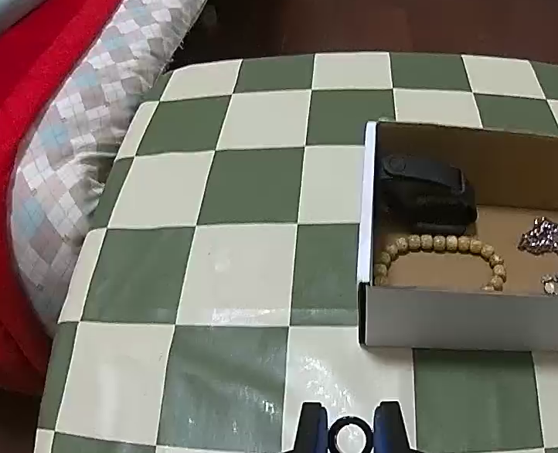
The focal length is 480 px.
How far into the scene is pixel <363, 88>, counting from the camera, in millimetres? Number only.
425
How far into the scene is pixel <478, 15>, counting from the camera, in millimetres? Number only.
1358
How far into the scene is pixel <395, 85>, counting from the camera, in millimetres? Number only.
423
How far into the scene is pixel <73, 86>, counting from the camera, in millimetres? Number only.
467
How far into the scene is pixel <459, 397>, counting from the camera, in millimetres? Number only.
243
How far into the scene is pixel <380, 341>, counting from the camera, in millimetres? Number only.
262
